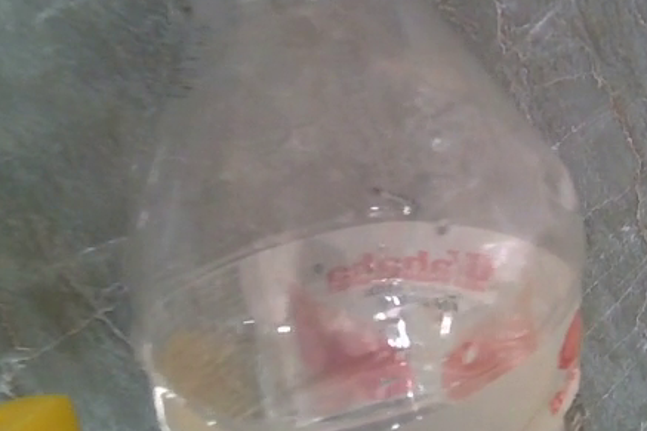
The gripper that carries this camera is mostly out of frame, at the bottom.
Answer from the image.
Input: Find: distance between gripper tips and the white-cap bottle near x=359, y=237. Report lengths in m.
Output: 0.042 meters.
